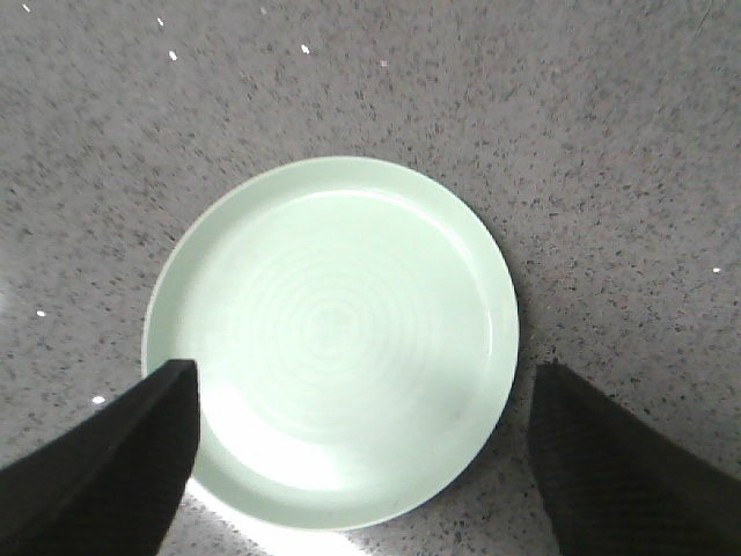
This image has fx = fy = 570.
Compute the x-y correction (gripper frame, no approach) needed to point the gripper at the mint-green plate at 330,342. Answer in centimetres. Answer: 1.9 to the left, 7.7 down
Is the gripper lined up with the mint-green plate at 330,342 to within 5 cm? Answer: No
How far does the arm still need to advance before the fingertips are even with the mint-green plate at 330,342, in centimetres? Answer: 15.9
